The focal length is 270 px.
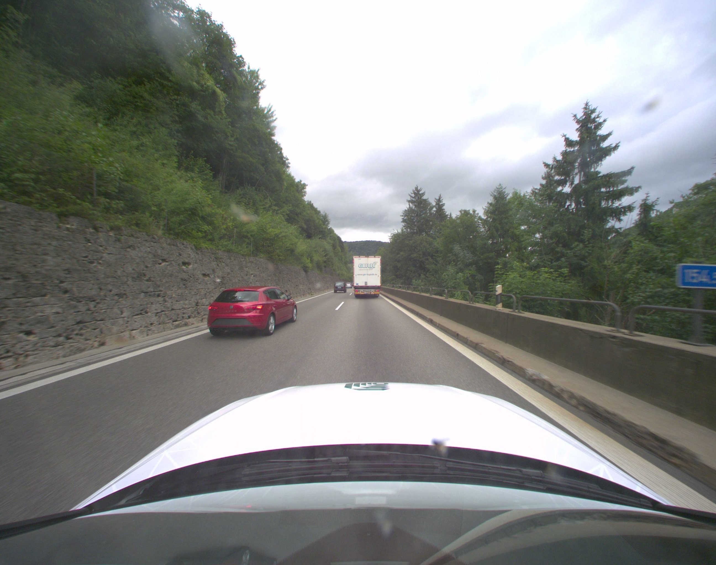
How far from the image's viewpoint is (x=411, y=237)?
5217 centimetres

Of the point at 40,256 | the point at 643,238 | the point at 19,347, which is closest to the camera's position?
the point at 19,347

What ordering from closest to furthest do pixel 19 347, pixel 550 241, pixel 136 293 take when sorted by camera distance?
pixel 19 347 → pixel 136 293 → pixel 550 241

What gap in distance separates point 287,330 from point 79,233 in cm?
556

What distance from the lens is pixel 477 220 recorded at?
2989 centimetres

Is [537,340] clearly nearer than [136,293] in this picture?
Yes

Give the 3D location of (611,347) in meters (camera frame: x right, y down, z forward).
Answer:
(3.29, 0.87, 3.55)

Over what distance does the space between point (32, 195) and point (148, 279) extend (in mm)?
2978

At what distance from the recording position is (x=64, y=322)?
221 inches

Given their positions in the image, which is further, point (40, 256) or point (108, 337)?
point (108, 337)

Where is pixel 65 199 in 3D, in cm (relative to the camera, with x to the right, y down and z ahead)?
(-711, -193, 640)

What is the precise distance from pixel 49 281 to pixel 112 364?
228 centimetres

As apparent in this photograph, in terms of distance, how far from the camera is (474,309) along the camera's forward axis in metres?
7.92

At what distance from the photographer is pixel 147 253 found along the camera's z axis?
833 cm

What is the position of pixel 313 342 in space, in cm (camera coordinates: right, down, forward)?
(-126, 153, 676)

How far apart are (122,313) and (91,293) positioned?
0.87 meters

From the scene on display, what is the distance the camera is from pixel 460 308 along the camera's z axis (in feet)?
29.7

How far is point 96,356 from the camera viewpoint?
5653 millimetres

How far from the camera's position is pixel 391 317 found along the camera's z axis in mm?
11582

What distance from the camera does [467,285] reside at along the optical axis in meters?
25.0

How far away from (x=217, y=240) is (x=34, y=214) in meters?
7.46

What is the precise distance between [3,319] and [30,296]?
0.60 m

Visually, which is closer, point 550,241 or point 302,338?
point 302,338
